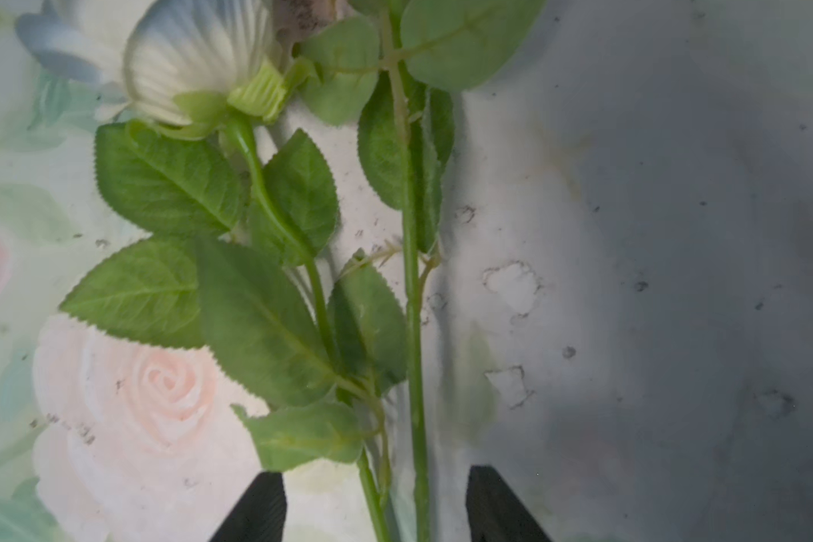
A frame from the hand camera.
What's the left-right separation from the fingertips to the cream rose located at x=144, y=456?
9.0 centimeters to the left
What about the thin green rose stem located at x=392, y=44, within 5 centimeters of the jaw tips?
no
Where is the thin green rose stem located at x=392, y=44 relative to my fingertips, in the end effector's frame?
0.7 centimeters to the right; 9.2 centimeters up; 7.3 centimeters forward
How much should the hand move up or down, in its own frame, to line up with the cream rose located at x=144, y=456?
4.6 centimeters down
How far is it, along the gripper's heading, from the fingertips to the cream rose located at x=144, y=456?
4.4 centimeters
